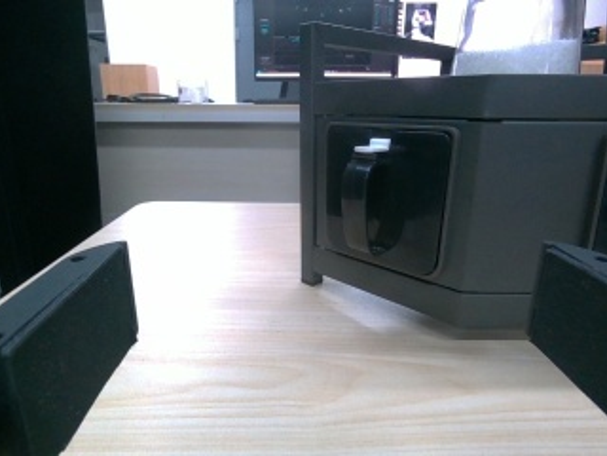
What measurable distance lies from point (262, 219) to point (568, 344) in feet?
1.11

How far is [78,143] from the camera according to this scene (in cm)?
128.6

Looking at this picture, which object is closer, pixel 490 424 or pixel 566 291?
pixel 566 291

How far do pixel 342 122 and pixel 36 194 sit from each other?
1430 millimetres

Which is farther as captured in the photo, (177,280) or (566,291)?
(177,280)

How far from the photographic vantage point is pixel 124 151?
5.275 ft

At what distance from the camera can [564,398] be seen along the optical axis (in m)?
0.16

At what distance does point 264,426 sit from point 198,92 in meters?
1.67

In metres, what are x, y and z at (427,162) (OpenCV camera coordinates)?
(0.053, -0.028, 0.180)

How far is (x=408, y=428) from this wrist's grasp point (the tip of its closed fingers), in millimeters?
74

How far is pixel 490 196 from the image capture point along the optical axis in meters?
0.18

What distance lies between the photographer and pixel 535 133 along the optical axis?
173 millimetres

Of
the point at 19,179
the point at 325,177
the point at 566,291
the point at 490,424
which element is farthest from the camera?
the point at 19,179

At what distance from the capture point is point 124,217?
1.314 ft

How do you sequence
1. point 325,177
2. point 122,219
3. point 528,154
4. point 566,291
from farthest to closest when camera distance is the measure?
1. point 122,219
2. point 325,177
3. point 528,154
4. point 566,291

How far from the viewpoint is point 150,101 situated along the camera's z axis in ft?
5.48

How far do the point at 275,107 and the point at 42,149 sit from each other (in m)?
0.81

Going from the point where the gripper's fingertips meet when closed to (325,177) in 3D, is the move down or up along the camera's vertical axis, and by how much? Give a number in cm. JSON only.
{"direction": "up", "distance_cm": 3.5}

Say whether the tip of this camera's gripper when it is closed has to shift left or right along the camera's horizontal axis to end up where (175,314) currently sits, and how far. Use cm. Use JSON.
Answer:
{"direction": "left", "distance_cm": 7.3}

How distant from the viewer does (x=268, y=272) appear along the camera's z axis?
27.5 cm

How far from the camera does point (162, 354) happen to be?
180mm

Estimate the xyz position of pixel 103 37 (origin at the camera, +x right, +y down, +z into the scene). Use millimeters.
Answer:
(-2072, -1973, 4170)

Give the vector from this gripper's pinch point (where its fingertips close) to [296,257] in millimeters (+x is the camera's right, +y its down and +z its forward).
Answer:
(-11, 14, 189)

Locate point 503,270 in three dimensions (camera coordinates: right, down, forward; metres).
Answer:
(0.089, 0.019, 0.187)

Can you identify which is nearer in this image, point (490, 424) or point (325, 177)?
point (490, 424)

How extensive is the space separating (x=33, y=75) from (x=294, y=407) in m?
1.46
